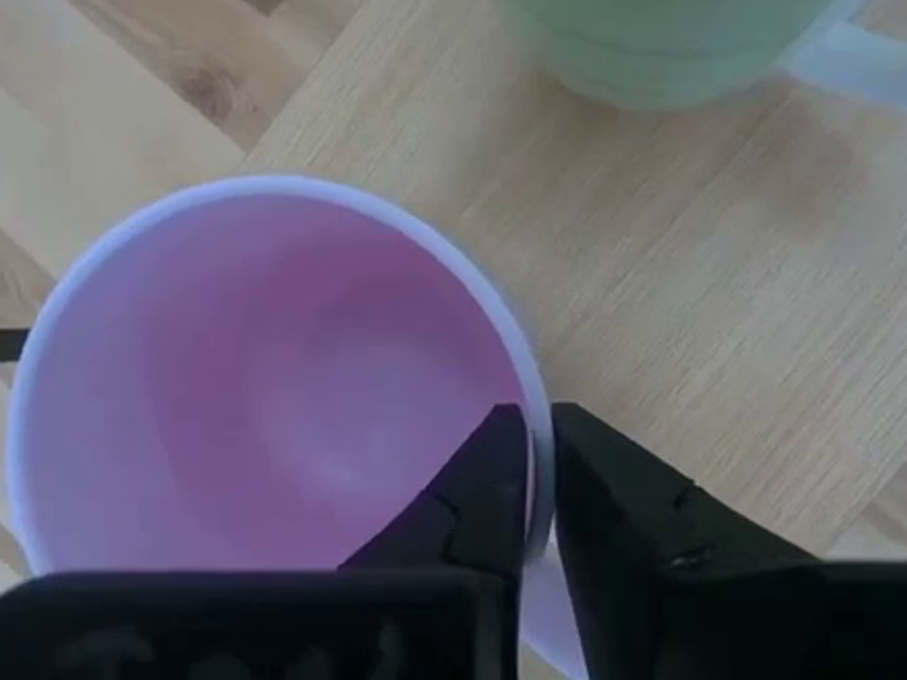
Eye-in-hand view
Q: Are my fingertips within 6 inches of the purple mug near 271,383?
A: Yes B: No
A: A
